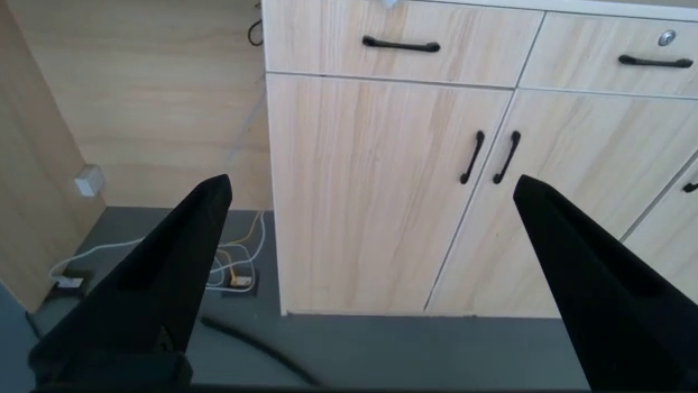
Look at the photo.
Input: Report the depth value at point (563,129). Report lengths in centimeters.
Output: 72.5cm.
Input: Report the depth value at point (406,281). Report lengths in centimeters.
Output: 103.6cm.
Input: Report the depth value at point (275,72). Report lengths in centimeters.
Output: 62.0cm.
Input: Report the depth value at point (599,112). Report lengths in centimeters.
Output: 70.4cm.
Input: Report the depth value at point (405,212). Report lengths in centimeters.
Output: 85.3cm.
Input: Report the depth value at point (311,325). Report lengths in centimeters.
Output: 114.2cm.
